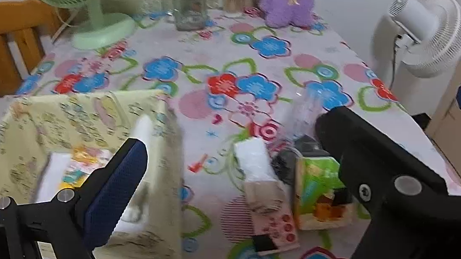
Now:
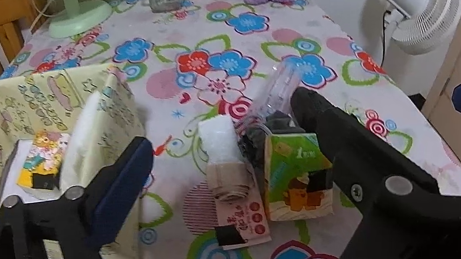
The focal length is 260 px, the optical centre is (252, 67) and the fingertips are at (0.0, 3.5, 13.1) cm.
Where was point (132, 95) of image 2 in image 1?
[175, 118]
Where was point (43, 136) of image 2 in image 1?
[83, 151]
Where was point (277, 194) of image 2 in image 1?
[307, 207]
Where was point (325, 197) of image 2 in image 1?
[346, 210]
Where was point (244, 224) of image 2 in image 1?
[277, 233]
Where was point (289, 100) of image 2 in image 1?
[314, 125]
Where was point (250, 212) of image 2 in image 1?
[282, 223]
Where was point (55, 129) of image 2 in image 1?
[94, 145]
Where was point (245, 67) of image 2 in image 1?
[271, 91]
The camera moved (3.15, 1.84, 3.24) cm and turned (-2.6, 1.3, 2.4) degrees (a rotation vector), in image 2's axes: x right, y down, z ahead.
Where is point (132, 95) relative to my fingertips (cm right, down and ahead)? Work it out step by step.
Same point in image 1: (175, 118)
Lens distortion: too large to triangulate
Depth: about 23.5 cm
Right of the camera: about -11.8 cm
Down from the camera: about 2.8 cm
Offset = (right, down, depth) - fingertips = (-11.8, 2.8, 23.5) - (0.0, 3.5, 13.1) = (-11.8, -0.7, 10.4) cm
Between the fingers? no
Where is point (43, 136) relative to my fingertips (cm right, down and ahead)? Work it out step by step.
Same point in image 1: (83, 151)
Lens distortion: too large to triangulate
Depth: about 20.9 cm
Right of the camera: about -23.0 cm
Down from the camera: about 7.6 cm
Offset = (right, down, depth) - fingertips = (-23.0, 7.6, 20.9) - (0.0, 3.5, 13.1) = (-23.0, 4.1, 7.8) cm
Between the fingers? no
